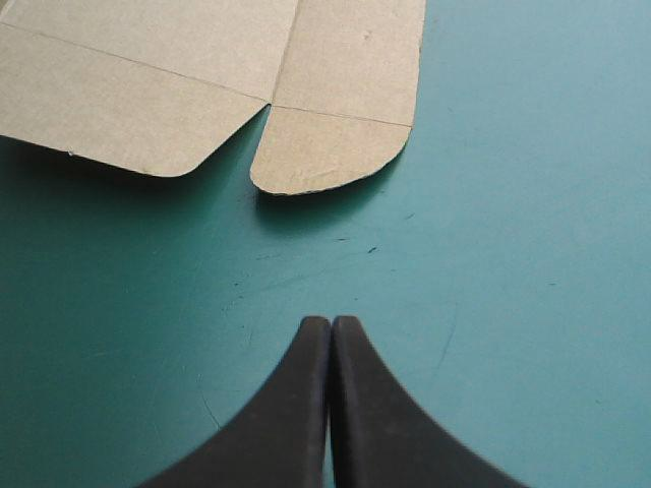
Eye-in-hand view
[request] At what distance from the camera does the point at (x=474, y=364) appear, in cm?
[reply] In camera coordinates, the point at (x=474, y=364) has a depth of 26.0 cm.
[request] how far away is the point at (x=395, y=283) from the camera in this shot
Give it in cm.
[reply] In this image, the depth of the point at (x=395, y=283) is roughly 28.1 cm.
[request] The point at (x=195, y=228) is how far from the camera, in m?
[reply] The point at (x=195, y=228) is at a depth of 0.297 m.
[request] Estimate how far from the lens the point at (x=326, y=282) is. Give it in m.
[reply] From where the picture was taken, the point at (x=326, y=282) is about 0.281 m away.
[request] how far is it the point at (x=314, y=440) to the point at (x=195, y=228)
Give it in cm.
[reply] The distance from the point at (x=314, y=440) to the point at (x=195, y=228) is 24.0 cm.
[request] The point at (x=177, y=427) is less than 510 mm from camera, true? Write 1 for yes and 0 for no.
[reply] 1
